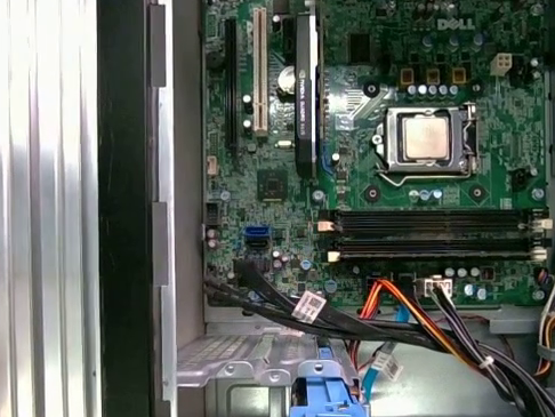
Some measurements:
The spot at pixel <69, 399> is 0mm above the table.
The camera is 341mm above the table.
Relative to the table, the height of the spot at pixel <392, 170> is 19mm.
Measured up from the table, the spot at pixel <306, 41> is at 85mm.
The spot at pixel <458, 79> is 16mm above the table.
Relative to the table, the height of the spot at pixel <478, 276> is 20mm.
